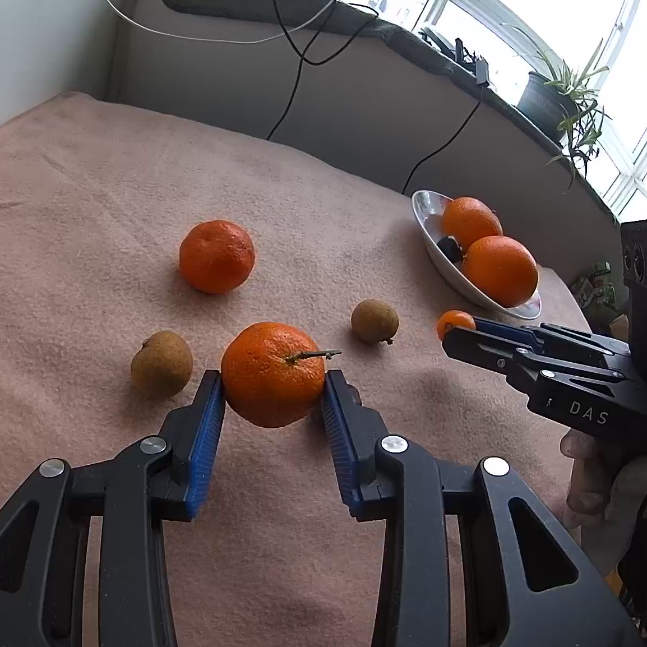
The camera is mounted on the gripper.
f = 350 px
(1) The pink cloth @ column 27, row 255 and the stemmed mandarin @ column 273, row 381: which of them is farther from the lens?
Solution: the pink cloth
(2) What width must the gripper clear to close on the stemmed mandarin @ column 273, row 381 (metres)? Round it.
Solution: roughly 0.03 m
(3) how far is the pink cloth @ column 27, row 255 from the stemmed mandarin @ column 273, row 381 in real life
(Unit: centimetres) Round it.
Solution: roughly 16 cm
